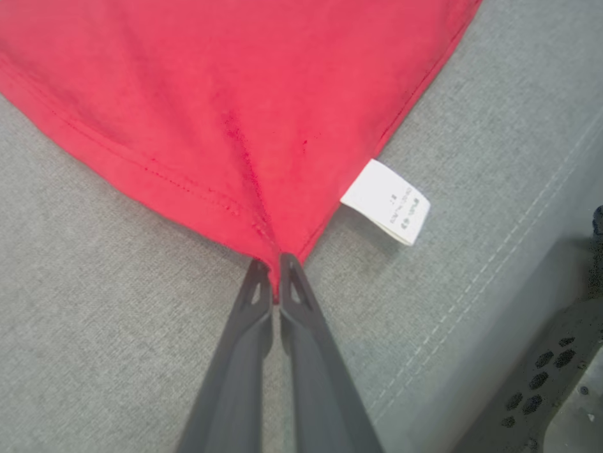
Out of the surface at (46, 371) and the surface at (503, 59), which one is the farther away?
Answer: The surface at (503, 59).
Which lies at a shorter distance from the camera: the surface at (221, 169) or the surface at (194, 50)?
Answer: The surface at (221, 169).
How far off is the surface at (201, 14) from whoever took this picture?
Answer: Approximately 18.4 centimetres.
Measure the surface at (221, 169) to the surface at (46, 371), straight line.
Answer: Approximately 11.0 centimetres.
